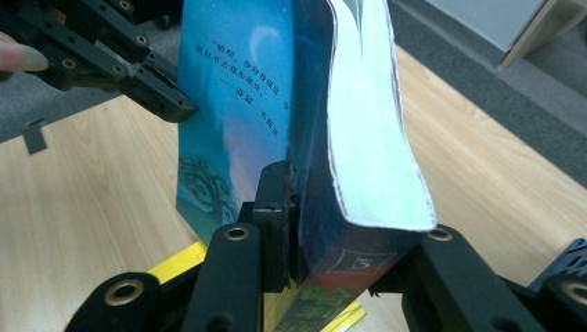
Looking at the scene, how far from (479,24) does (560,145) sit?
62.0 centimetres

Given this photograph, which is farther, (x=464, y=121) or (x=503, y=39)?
(x=503, y=39)

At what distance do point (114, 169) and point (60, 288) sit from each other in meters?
0.14

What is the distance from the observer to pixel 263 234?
0.08 m

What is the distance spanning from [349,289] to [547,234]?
0.36 m

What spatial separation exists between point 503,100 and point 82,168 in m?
1.46

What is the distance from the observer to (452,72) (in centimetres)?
132.0

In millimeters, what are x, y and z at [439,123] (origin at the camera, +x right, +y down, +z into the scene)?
(200, -58, 405)

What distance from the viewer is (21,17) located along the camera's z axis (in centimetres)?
14.1

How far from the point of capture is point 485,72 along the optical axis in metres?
1.32

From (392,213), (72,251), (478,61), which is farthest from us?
(478,61)

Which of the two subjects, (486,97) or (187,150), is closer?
(187,150)

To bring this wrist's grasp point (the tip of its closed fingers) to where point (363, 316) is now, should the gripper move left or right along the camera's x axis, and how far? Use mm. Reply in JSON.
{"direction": "right", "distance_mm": 57}

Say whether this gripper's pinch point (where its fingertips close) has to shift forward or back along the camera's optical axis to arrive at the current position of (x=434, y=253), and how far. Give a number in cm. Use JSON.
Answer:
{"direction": "back", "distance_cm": 5.0}

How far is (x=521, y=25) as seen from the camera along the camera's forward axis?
3.954ft

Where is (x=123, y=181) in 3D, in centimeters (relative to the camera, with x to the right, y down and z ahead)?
(-19.9, 1.8, 35.3)

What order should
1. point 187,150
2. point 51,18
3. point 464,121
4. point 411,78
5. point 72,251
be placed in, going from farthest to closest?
point 411,78 → point 464,121 → point 72,251 → point 187,150 → point 51,18

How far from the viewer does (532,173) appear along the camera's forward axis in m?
0.37

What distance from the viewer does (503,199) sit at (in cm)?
34.7

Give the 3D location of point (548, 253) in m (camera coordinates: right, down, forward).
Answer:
(0.272, 0.092, 0.315)

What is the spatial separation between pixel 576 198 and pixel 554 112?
45.49 inches

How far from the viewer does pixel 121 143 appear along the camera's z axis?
1.253ft

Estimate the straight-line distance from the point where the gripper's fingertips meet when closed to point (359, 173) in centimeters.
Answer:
5.4

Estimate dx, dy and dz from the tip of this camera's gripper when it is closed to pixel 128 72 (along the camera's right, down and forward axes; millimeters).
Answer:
(-102, -62, 57)

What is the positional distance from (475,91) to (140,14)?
1495 mm

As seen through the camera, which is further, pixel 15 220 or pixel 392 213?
pixel 15 220

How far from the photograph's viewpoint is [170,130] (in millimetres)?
394
